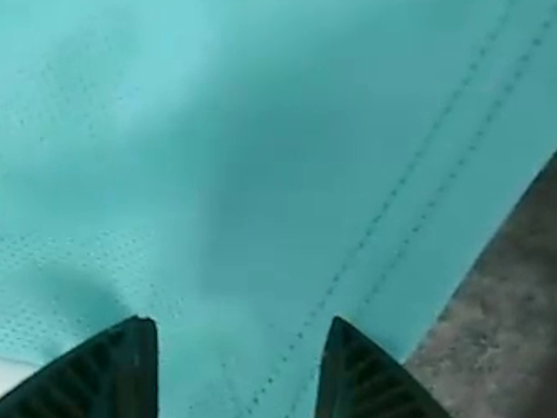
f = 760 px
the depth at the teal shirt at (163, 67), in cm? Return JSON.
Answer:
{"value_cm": 12.4}
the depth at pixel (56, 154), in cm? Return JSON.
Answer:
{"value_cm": 12.8}
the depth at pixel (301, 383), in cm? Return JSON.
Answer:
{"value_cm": 14.4}
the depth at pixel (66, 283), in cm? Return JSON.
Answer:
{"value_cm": 13.5}
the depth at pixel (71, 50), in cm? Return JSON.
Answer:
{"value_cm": 12.2}
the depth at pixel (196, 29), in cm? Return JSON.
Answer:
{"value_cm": 12.3}
